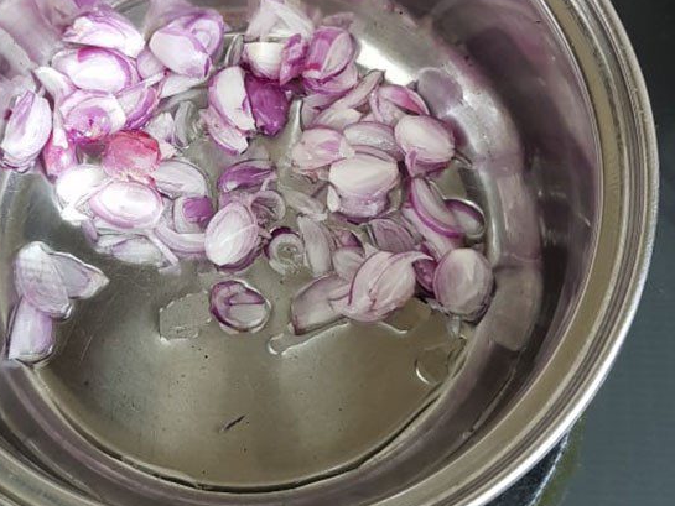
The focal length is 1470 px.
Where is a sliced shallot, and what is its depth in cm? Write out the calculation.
Location: (380, 286)
Edge pixels: (344, 316), (420, 251)
Span in the image = sqrt((420 - 344)**2 + (316 - 251)**2) = 100 px
Real span ~ 2.7 cm
Distance from the camera = focal length * real span / span in the image = 1470 * 2.7 / 100 = 39.7 cm
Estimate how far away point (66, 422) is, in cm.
40.5
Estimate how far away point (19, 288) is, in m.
0.420
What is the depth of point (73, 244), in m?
0.427
